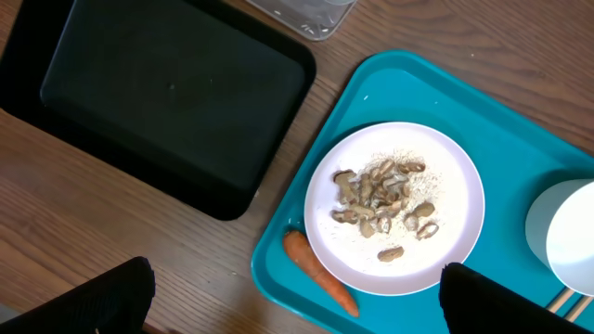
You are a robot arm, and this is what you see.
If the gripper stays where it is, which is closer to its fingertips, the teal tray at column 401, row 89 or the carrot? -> carrot
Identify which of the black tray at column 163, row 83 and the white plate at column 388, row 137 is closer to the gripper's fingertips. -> white plate
